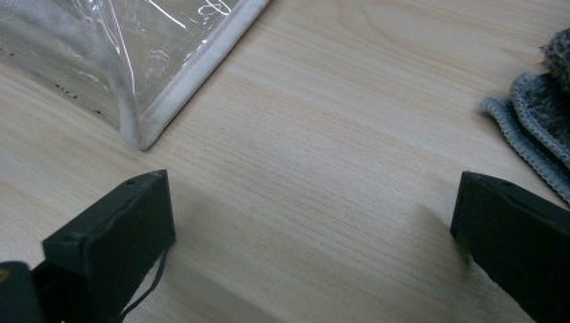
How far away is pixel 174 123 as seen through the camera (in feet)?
0.390

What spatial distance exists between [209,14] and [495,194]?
0.475 ft

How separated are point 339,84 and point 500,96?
0.068 m

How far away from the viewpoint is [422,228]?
0.098 meters

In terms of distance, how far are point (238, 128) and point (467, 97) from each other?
9.6 centimetres

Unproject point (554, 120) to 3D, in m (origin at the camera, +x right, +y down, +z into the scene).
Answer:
(0.097, -0.015, 0.105)

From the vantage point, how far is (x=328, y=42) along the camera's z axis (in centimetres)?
13.8

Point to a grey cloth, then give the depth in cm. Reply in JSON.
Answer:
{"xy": [545, 115], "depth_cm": 10.6}

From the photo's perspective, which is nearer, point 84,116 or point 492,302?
point 492,302

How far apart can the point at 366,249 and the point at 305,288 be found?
23 mm

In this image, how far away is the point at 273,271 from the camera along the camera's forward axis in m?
0.093

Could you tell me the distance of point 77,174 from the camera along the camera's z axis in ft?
0.358

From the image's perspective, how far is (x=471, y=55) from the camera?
0.133 m

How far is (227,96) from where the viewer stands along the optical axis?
0.124 meters

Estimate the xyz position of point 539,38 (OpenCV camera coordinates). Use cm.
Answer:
(12.1, -5.8, 13.8)

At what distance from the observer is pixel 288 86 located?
12.6 centimetres

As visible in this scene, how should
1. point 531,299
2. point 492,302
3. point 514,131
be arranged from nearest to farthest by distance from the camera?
point 531,299 < point 492,302 < point 514,131

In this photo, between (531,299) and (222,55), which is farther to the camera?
(222,55)
